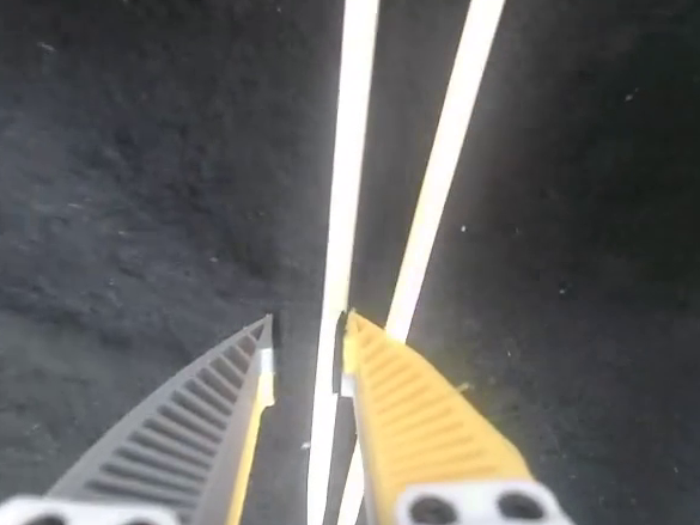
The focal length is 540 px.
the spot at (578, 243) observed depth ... 13.2 cm.
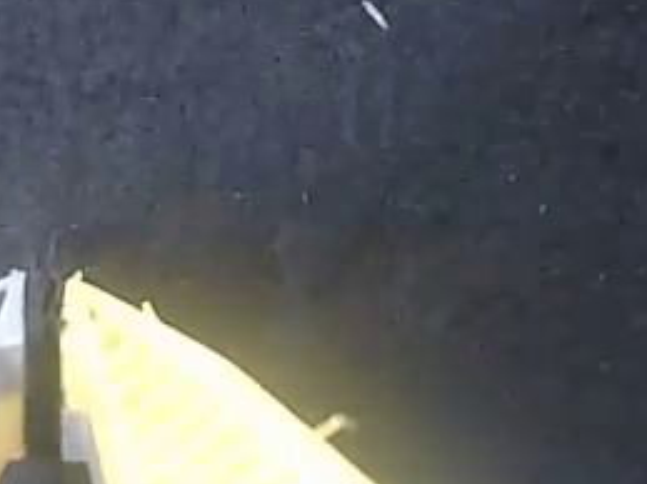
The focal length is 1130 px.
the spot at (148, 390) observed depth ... 10.7 cm.
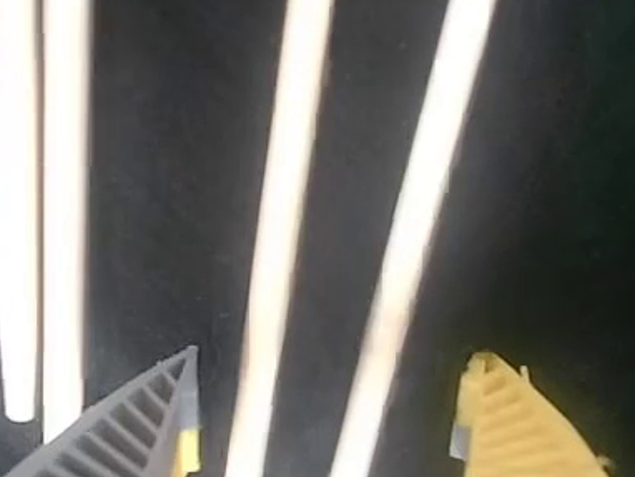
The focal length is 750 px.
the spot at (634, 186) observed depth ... 11.6 cm.
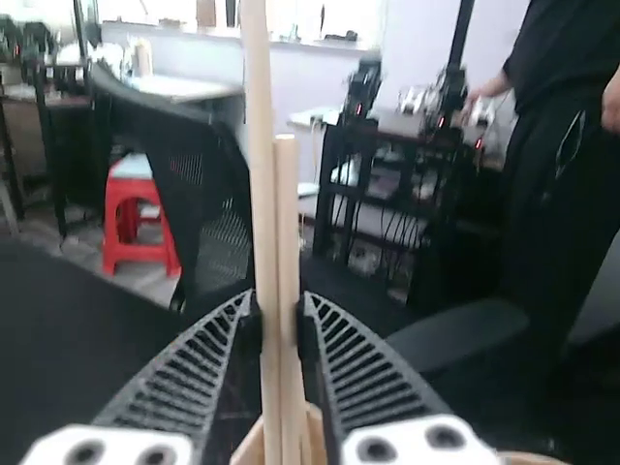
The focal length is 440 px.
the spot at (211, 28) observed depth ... 218.8 cm.
